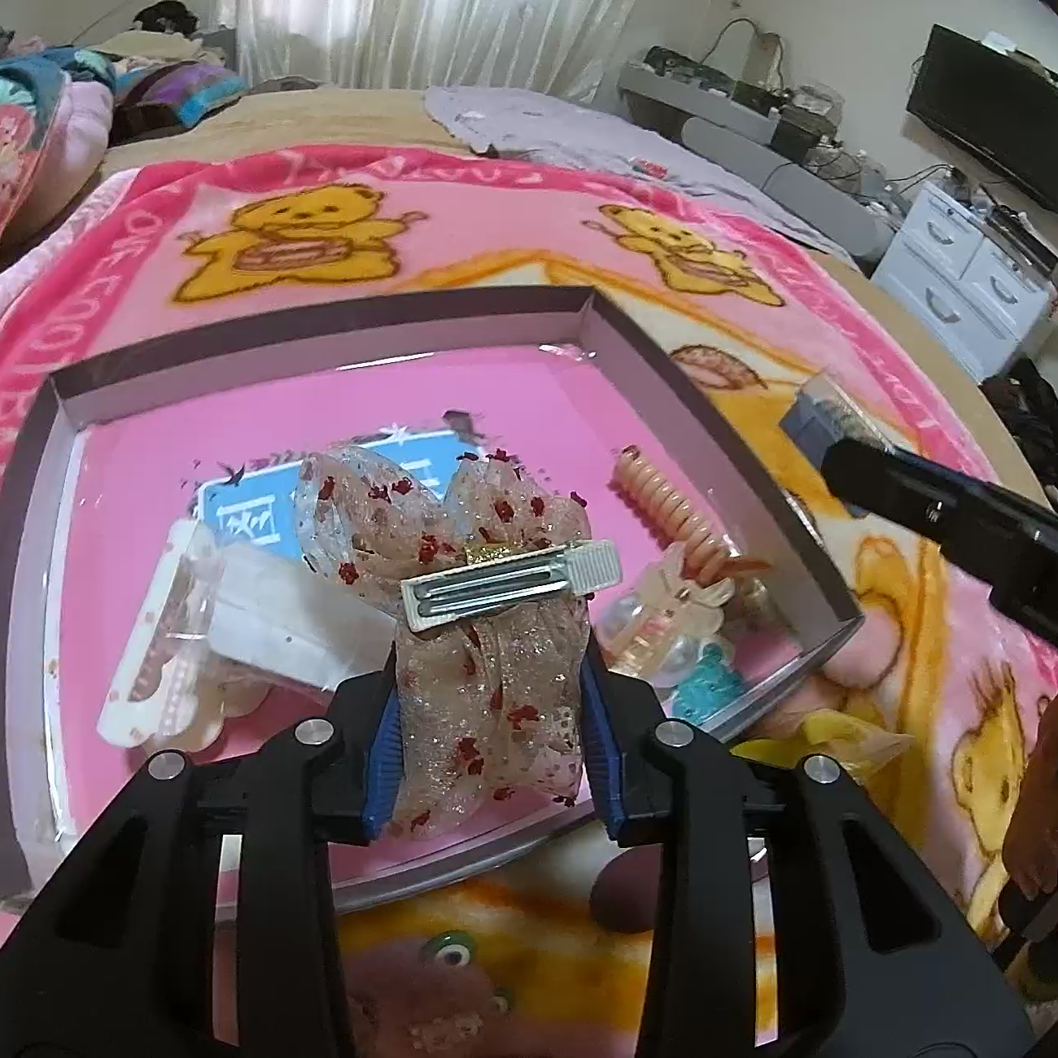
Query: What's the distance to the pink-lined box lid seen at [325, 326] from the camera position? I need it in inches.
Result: Close to 8.8in.
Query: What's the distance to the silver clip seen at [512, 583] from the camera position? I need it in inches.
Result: Close to 4.0in.
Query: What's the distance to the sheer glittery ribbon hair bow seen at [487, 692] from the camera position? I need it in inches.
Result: Close to 3.9in.
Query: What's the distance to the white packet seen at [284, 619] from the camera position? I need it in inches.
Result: Close to 4.9in.
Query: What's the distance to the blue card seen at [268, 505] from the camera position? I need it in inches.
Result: Close to 7.1in.
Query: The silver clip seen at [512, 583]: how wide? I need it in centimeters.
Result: Something like 1.0cm.
